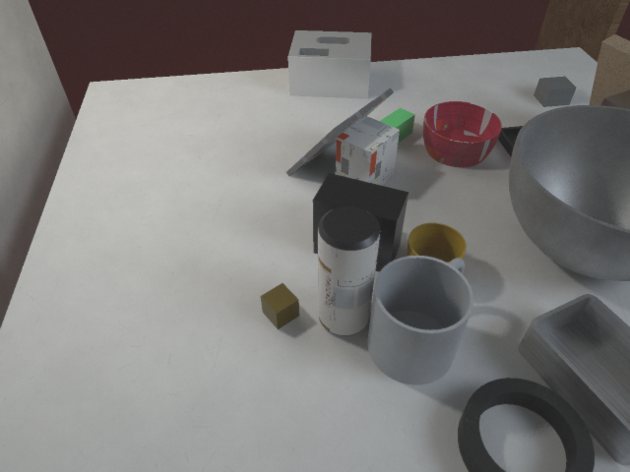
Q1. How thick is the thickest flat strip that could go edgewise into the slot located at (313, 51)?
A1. 25 millimetres.

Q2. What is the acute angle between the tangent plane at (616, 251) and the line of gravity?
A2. 6°.

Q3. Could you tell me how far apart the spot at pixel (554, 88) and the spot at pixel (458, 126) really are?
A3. 180 millimetres.

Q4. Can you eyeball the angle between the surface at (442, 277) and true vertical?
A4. 0°.

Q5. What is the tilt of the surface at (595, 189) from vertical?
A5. 41°.

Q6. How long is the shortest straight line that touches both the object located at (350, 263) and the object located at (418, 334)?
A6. 5 millimetres.

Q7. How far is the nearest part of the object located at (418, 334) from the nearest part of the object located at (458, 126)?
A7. 222 millimetres.

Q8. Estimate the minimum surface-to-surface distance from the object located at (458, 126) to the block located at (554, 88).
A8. 147 millimetres.

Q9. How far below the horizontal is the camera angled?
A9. 45°.

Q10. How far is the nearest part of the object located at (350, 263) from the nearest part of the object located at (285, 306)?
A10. 19 millimetres.

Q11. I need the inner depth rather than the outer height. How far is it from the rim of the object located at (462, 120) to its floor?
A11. 41 millimetres.

